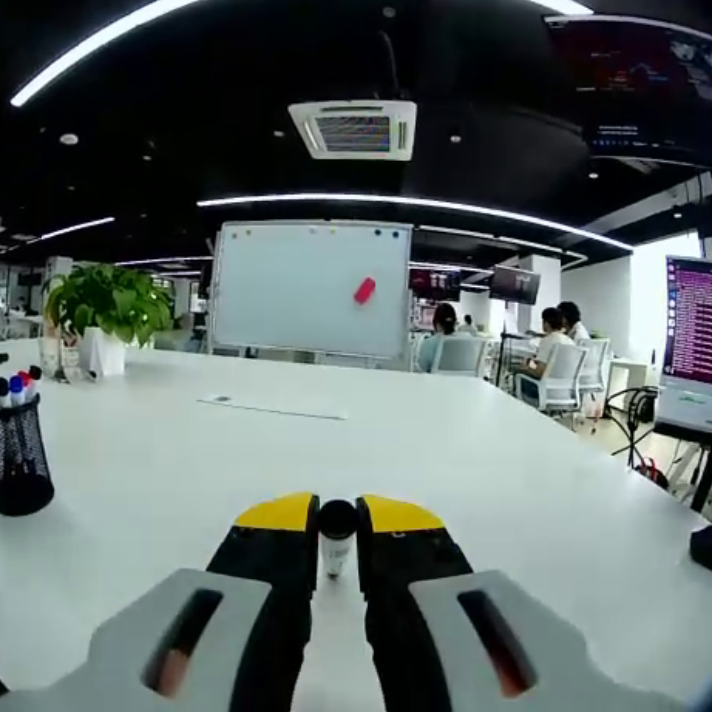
Which of the two, the white strip near [272, 196] or the whiteboard near [286, 277], is further from the camera?
The white strip.

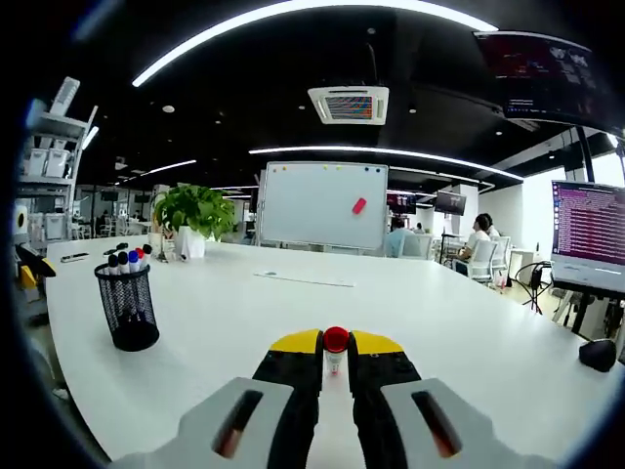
Which of the two, the whiteboard near [309, 197] or the red-capped marker near [337, 336], is further from the camera?
The whiteboard.

